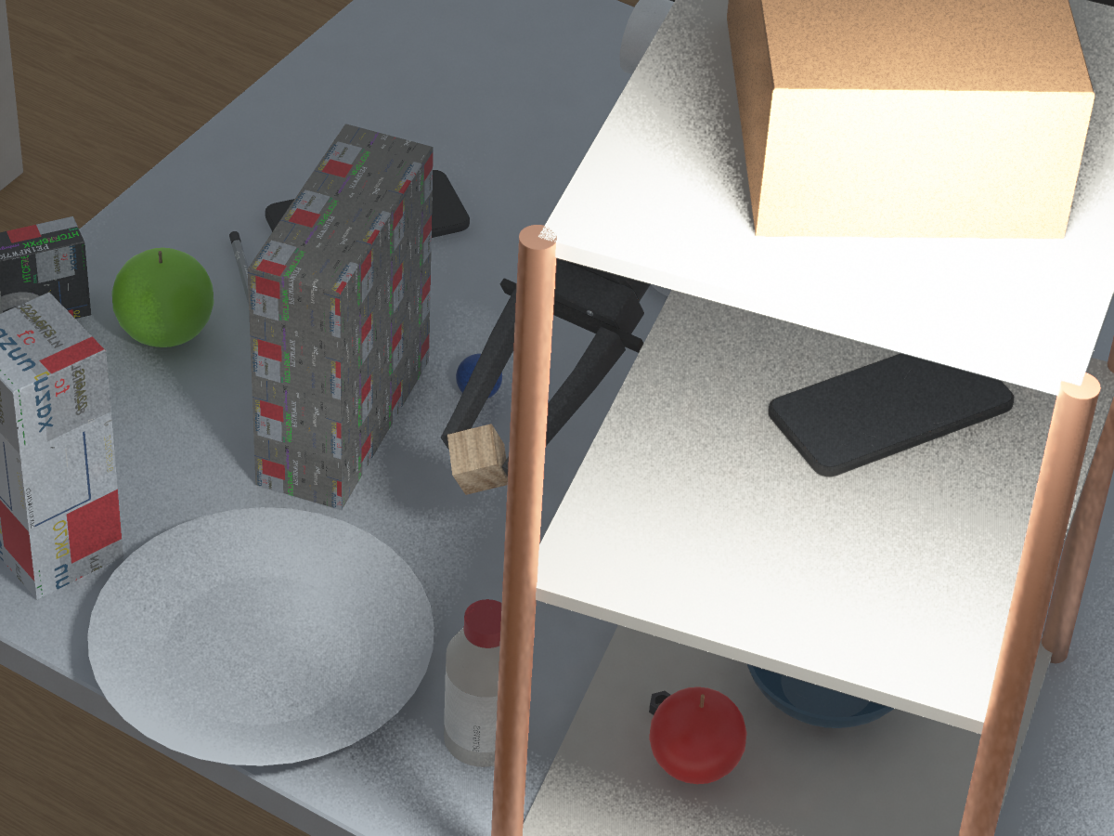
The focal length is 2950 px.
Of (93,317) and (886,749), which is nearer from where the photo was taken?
(886,749)

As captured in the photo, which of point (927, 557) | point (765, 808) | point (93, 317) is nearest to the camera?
point (927, 557)

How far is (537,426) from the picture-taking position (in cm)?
158.5

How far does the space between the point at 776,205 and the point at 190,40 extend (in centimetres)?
260.1

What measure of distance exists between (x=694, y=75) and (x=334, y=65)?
0.90 meters

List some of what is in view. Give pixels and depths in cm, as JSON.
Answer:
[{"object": "box", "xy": [910, 116], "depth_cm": 145.9}, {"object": "block", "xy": [477, 459], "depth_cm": 194.4}]

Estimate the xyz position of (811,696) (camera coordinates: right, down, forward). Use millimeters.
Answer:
(170, 185, 1968)

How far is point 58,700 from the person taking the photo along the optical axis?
3151mm

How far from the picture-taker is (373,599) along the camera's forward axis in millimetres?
2018

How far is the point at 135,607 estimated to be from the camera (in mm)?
1999

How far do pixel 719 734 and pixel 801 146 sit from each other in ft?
1.74

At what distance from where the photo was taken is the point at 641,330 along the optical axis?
224.2cm

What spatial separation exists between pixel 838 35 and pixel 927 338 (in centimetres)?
15.9

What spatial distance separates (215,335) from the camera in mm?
2216

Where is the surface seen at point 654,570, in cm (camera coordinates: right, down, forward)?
(5.6, 8.8, 169.4)

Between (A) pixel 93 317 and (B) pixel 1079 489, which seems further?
(A) pixel 93 317

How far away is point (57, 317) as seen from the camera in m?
1.93

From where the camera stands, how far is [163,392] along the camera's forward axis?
2170mm
